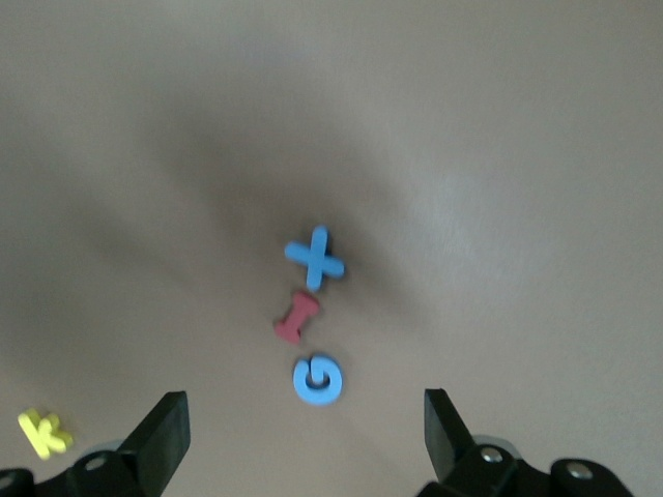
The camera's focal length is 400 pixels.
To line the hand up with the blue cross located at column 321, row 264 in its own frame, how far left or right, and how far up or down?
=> Right 0.2 in / up 1.7 in
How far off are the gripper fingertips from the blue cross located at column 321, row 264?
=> Approx. 3.6 in
